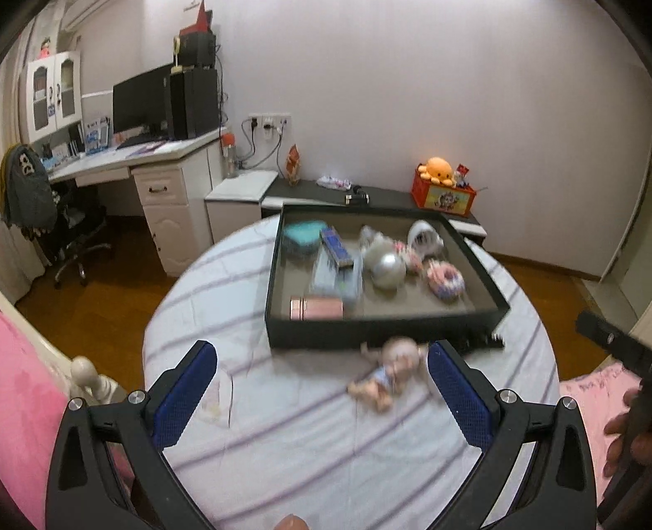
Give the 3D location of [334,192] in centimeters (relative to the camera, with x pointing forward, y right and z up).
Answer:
(133.9, 4.7, 39.1)

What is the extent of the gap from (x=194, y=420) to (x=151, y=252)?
168.1 cm

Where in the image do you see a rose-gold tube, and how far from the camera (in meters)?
[317,308], 0.246 meters

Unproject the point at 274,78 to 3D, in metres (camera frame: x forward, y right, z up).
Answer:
(1.097, -0.270, 1.014)

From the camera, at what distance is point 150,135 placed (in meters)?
1.114

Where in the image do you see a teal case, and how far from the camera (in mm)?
(303, 236), 360 mm

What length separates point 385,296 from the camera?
32.7 cm

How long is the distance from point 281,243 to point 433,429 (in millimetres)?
299

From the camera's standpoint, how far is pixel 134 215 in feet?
5.556

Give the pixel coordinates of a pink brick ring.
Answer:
[445,279]

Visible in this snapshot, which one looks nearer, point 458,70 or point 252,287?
point 252,287

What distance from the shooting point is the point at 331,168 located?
142.2 cm

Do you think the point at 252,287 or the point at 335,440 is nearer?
the point at 335,440

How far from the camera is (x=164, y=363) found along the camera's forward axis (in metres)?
0.218

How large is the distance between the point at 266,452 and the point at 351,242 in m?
0.330

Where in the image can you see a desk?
[131,170]

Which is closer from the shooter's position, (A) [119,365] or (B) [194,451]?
(B) [194,451]

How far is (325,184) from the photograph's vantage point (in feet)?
4.572

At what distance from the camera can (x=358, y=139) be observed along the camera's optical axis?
130.5 centimetres

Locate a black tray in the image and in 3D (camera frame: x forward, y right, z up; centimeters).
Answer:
(380,330), at (23.9, 5.3, -6.3)

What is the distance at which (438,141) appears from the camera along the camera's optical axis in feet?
4.122

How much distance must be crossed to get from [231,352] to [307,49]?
1434mm

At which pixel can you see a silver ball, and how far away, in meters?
(388, 271), 0.312 meters
